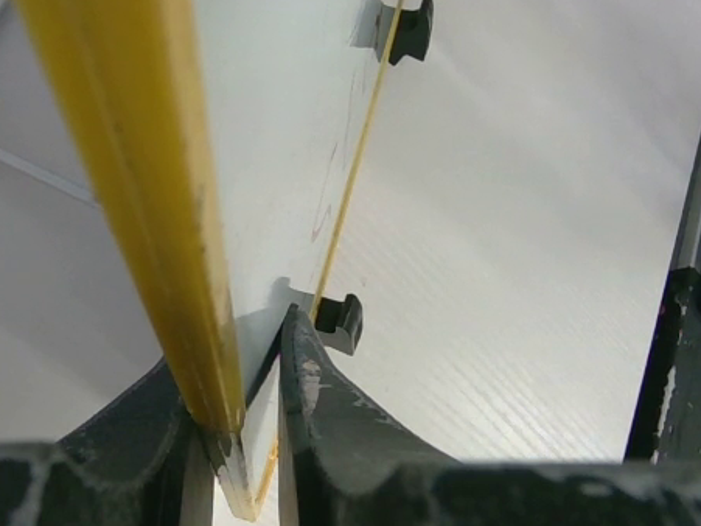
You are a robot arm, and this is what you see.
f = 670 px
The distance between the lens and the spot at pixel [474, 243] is 332 mm.
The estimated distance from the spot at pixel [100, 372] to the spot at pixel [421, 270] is 151 mm.
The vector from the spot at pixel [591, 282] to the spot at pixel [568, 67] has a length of 127 mm.
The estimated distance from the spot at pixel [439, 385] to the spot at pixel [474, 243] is 72 mm.
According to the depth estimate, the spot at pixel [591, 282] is 382 mm from the camera.
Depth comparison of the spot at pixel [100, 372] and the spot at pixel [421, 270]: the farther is the spot at pixel [421, 270].
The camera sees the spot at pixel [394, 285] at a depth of 296 mm.
